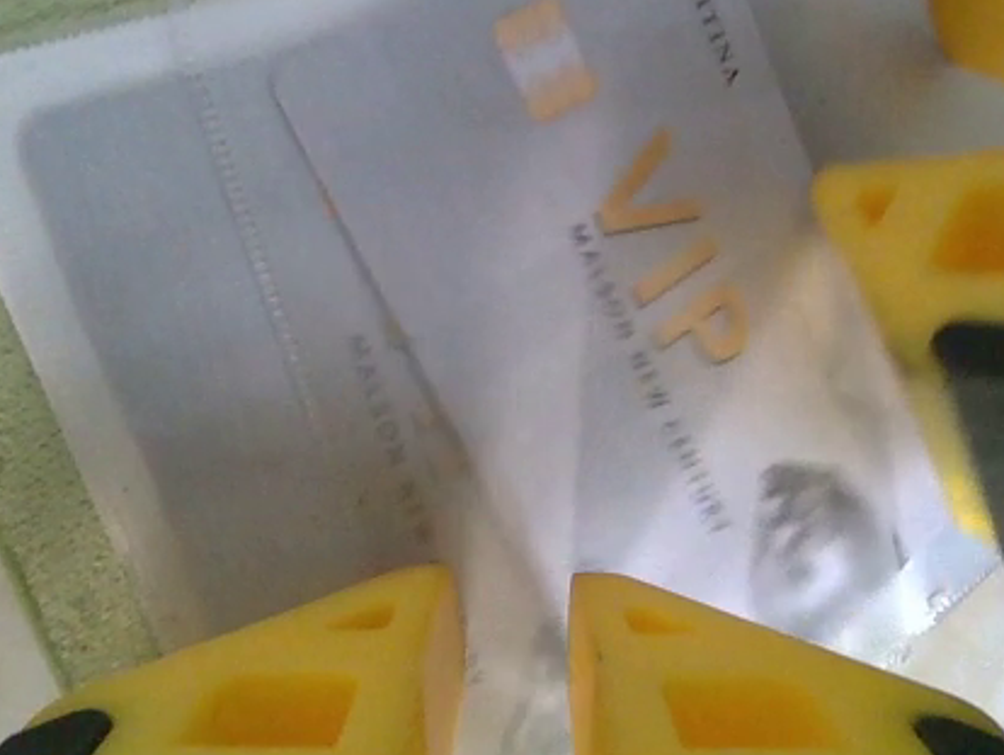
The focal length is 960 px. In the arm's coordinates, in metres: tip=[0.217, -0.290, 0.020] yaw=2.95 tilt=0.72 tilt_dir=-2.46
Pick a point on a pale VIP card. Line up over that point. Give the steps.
Pale VIP card: pixel (551, 146)
Going straight down, the gripper lands at: (491, 610)
Error right in the picture ≈ 0.003 m
Error up in the picture ≈ 0.046 m
Picture right, in the arm's axes = (cos(yaw), sin(yaw)) = (cos(2.95), sin(2.95)) = (-0.982, 0.190)
Picture up, in the arm's axes = (-sin(yaw), cos(yaw)) = (-0.190, -0.982)
Move = error right × picture right + error up × picture up = 0.003 × (-0.982, 0.190) + 0.046 × (-0.190, -0.982) = (-0.012, -0.045) m
New position = tip + move = (0.217, -0.290) + (-0.012, -0.045) = (0.205, -0.335) m
Distance to move = √((-0.012)² + (-0.045)²) = 0.047 m
Already lined up (within 0.02 m)? 0.047 ≥ 0.02, so no
